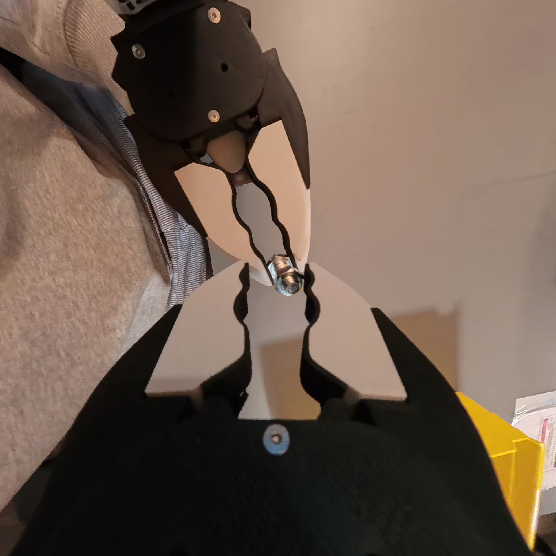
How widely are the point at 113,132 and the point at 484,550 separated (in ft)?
1.377

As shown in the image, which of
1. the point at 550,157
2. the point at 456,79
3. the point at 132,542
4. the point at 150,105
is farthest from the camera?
the point at 550,157

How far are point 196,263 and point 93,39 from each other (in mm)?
249

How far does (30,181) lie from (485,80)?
48.0cm

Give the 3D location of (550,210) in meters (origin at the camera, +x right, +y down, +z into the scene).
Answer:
(0.361, -0.089, 0.309)

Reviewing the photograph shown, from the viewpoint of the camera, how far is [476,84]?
26.5cm

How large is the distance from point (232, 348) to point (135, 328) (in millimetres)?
242

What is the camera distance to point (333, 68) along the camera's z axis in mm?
248

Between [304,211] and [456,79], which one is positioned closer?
[304,211]

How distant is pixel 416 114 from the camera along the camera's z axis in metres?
0.267

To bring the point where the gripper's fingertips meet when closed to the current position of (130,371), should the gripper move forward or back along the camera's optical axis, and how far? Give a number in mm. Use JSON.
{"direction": "back", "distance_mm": 78}

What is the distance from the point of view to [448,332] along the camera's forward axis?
33.6 centimetres

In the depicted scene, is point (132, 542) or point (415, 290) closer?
point (132, 542)

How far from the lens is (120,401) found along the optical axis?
60 mm

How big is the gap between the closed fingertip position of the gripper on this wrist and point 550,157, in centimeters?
40.0

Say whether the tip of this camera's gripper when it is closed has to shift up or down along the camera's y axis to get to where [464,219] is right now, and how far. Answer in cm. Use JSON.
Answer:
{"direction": "up", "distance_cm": 6.8}

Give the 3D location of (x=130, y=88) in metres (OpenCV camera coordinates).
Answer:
(-0.074, -0.095, 0.117)

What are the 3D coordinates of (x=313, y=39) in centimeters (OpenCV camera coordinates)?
(3.7, -24.6, 24.1)

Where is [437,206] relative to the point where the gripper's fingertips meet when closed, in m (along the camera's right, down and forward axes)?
(0.201, -0.083, 0.148)

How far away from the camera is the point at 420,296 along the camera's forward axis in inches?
12.57

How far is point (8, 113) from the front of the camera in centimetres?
18.9

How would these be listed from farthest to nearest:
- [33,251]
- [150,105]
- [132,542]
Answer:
1. [33,251]
2. [150,105]
3. [132,542]

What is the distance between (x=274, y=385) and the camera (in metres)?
0.327

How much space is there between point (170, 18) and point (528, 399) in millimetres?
621

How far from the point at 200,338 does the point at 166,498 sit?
0.042m

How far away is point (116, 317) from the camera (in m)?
0.215
